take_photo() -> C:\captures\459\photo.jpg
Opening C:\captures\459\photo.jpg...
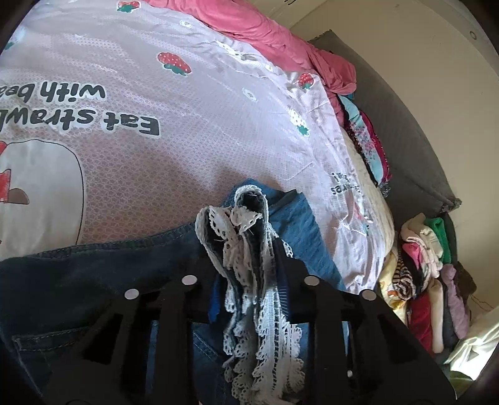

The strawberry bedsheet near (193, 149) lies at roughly 17.2 centimeters from the camera.
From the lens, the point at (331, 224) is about 29.7 centimeters away.
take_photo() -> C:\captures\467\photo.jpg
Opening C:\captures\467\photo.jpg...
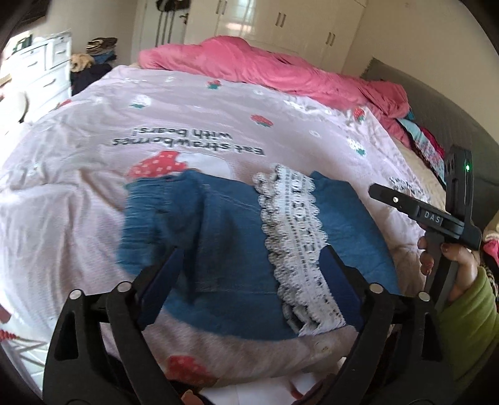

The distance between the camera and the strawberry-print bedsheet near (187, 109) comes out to 38.4 centimeters.
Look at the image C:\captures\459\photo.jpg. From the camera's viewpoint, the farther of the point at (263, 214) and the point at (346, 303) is the point at (263, 214).
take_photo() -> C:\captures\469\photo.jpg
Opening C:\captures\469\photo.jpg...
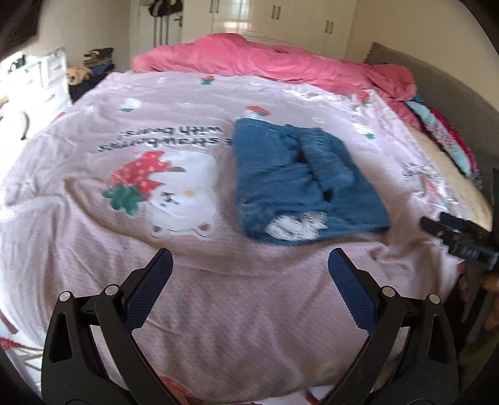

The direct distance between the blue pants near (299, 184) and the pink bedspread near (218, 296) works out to 12.2 centimeters.
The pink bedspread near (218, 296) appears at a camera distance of 14.0 centimeters.
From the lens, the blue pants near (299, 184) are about 17.5 centimeters away.
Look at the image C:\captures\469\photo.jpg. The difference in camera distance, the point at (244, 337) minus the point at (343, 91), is -57.9 centimeters.
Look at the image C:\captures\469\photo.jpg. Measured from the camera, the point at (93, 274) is 12.1 centimeters away.
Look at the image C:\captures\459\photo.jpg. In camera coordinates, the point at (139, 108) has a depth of 14.3 centimeters.
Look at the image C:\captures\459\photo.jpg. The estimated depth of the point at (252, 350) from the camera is 8.3 centimeters.
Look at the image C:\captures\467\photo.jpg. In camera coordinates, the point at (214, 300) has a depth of 12.9 centimeters.
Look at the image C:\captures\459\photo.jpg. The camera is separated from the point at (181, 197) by 14.3 centimeters.
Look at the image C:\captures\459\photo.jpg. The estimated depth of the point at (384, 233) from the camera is 58.5 centimeters.
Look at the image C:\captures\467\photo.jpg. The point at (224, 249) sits 15.9 centimeters from the camera.
